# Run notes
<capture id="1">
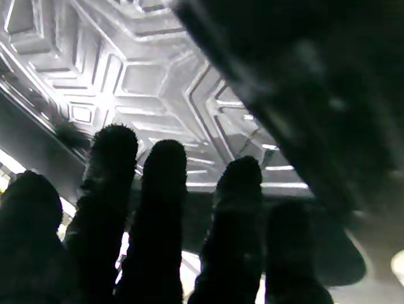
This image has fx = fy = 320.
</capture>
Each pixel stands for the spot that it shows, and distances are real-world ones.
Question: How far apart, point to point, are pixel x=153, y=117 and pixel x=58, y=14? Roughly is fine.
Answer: 4 inches

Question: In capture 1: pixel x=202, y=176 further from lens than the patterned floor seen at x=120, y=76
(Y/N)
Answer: Y

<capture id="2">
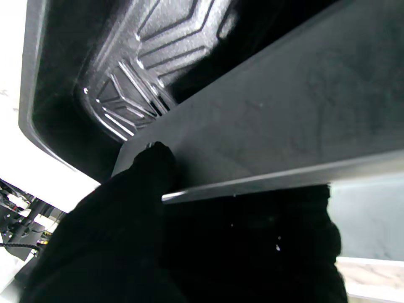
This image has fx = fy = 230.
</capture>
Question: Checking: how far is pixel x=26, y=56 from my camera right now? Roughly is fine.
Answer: 4 inches

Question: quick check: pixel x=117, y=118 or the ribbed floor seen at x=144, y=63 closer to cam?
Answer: the ribbed floor seen at x=144, y=63

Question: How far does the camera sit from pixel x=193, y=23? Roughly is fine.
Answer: 5 inches

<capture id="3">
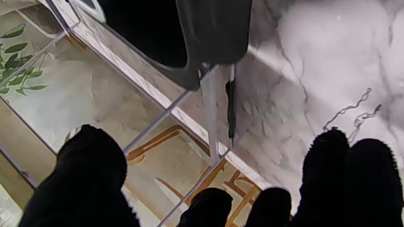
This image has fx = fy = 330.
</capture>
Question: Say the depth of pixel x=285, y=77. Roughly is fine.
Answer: 9 inches

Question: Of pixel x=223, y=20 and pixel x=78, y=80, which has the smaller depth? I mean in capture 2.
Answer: pixel x=223, y=20

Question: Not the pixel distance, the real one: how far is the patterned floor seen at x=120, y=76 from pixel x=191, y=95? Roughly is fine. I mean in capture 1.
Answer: 2 inches

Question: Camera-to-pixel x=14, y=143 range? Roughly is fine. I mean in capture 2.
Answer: 16 inches

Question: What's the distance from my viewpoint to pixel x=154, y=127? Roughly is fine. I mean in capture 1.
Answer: 9 inches

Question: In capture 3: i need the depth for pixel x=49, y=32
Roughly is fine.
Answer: 38 inches

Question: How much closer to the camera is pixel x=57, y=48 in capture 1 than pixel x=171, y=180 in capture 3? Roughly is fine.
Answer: 22 inches

